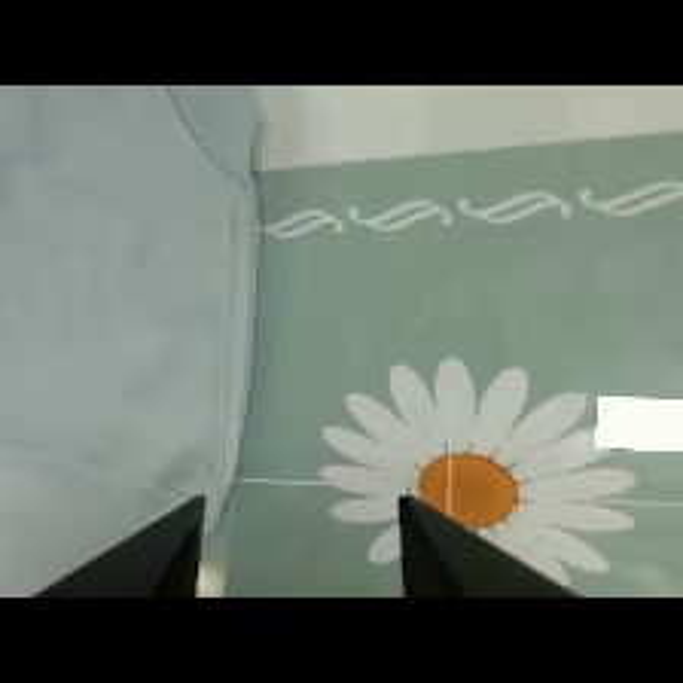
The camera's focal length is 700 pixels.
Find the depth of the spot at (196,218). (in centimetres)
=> Roughly 24.9 cm.
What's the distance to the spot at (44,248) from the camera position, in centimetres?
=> Roughly 27.3 cm from the viewpoint.
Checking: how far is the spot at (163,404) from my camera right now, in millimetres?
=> The camera is 300 mm from the spot at (163,404).
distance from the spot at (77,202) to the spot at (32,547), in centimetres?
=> Best guess: 20.8 cm.
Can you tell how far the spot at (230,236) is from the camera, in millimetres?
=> Close to 249 mm.
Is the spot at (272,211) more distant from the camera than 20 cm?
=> yes
